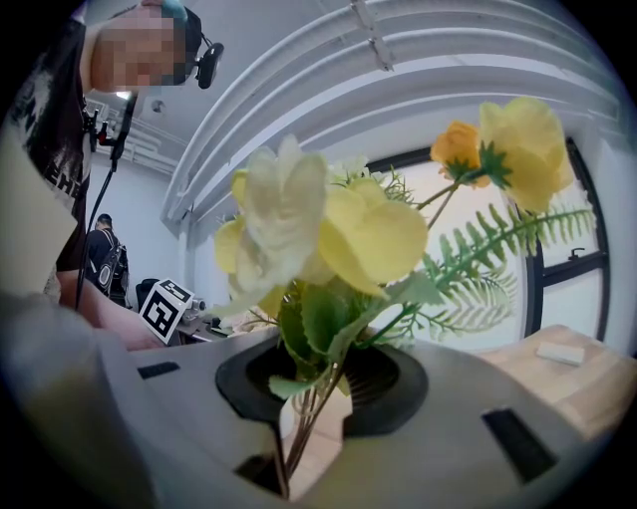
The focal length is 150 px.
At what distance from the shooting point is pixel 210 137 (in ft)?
2.33

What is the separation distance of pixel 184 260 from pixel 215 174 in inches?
51.53

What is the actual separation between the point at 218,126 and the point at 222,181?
67.1 centimetres

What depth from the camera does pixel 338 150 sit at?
2.473ft

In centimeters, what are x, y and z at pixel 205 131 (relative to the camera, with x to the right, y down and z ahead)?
(-70.4, -76.1, 64.4)

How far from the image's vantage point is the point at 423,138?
61.0 centimetres

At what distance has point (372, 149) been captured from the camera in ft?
2.44

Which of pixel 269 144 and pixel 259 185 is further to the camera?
pixel 269 144

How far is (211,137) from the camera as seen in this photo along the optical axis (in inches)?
28.66

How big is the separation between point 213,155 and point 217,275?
1.22 m

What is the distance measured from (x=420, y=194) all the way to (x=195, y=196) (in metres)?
2.03

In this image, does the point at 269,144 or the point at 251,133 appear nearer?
the point at 251,133

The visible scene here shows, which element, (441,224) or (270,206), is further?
(441,224)

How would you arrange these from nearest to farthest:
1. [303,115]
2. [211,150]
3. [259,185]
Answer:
[259,185] → [303,115] → [211,150]

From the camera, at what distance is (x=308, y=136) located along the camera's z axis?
2.714 ft

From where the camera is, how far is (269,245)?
2.86 inches

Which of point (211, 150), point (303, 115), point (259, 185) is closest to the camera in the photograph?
point (259, 185)

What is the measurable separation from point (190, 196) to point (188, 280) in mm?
1122

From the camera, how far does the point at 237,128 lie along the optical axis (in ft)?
2.28

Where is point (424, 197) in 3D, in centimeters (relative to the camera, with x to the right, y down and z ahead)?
(63.4, -34.0, 76.1)

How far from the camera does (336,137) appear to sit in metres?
0.70

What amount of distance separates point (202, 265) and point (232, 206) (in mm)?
934

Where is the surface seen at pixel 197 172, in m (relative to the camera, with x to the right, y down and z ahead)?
(-1.061, -0.714, 1.013)
